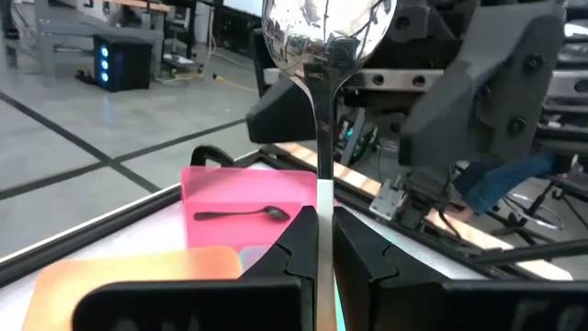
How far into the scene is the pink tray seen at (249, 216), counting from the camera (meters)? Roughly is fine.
About 0.52 meters.

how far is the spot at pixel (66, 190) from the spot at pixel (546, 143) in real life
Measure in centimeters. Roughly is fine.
About 199 centimeters.

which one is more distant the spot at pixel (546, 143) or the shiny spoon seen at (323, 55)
The spot at pixel (546, 143).

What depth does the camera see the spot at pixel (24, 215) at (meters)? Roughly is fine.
About 1.38 meters.

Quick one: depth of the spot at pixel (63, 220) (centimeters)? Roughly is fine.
About 142 centimeters.

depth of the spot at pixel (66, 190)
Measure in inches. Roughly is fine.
About 62 inches.

